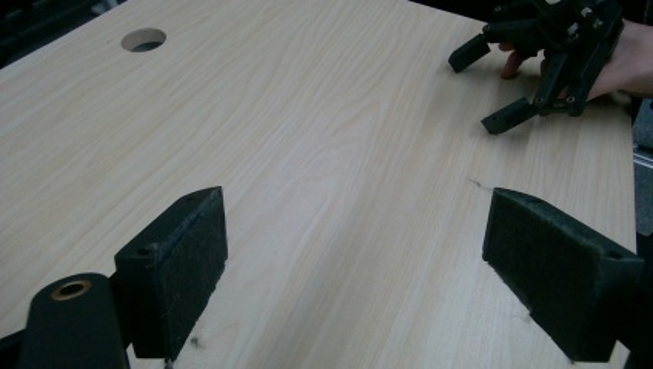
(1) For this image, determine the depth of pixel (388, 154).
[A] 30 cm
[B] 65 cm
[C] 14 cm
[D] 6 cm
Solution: [A]
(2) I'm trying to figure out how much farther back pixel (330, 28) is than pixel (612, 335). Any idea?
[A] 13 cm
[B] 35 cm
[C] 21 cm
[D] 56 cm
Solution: [B]
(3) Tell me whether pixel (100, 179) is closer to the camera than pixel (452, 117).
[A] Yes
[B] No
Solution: [A]
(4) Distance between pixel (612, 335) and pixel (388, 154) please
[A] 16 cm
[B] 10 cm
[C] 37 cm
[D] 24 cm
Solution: [D]
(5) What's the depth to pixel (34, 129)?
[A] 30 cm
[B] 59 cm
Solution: [A]
